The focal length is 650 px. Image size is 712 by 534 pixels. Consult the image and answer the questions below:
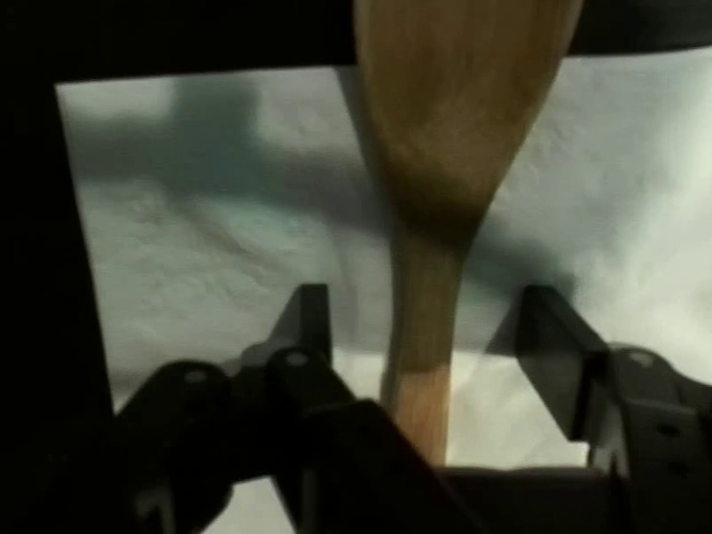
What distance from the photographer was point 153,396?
0.359ft

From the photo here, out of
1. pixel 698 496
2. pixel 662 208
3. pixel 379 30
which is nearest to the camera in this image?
pixel 698 496

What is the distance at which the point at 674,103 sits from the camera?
16.1 centimetres

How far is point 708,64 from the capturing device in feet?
0.52

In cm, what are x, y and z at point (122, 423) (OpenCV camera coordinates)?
(-3.7, 2.5, 10.2)

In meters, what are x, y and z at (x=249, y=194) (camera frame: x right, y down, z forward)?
(-0.026, -0.018, 0.158)

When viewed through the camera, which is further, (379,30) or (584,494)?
(379,30)

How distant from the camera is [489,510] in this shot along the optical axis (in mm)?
91

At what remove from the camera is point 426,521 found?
0.251 feet

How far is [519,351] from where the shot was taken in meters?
0.17

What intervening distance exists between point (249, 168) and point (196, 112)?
18 millimetres

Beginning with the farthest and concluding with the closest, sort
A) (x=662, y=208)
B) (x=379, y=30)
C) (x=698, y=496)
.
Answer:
(x=662, y=208) > (x=379, y=30) > (x=698, y=496)

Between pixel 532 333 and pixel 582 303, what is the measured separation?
0.02 meters

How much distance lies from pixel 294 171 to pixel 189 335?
53 millimetres

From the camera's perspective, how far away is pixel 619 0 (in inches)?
5.93

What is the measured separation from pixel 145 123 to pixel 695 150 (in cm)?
13.3

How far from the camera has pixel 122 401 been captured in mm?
176

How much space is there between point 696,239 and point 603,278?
0.081ft

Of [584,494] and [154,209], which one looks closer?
[584,494]

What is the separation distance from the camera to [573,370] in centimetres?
13.7

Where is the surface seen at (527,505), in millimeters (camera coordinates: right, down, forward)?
(23, 33, 92)

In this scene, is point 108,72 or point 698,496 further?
point 108,72

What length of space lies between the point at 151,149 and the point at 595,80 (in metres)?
0.11
